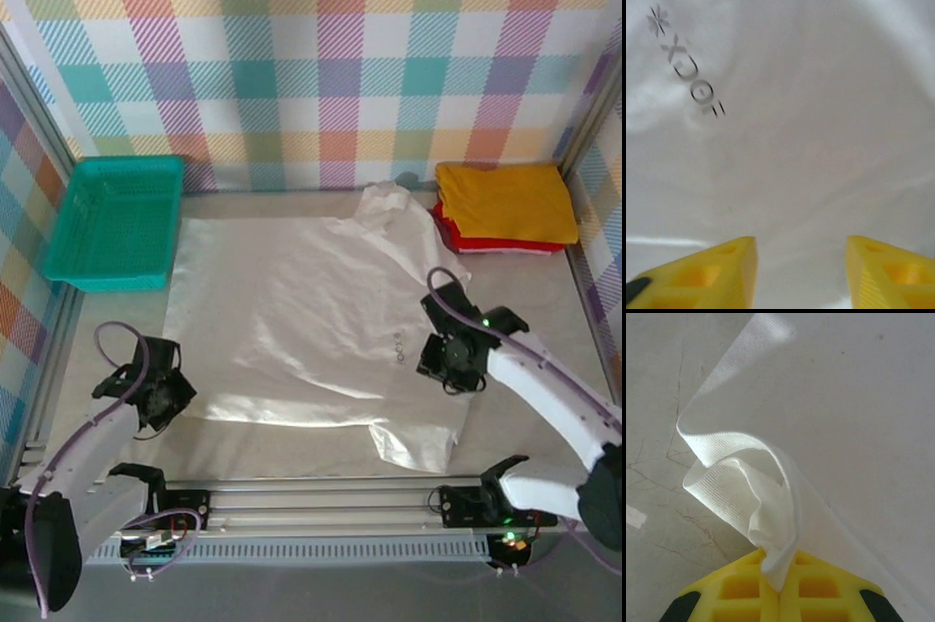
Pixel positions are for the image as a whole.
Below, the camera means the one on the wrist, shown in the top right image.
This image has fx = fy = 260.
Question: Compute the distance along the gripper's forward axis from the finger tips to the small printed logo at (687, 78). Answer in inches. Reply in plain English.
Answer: The remaining forward travel before the fingers are even with the small printed logo at (687, 78) is 5 in.

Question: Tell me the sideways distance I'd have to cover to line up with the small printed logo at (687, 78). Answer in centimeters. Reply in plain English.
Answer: For the fingers to line up with the small printed logo at (687, 78), the hand should shift 8 cm left.

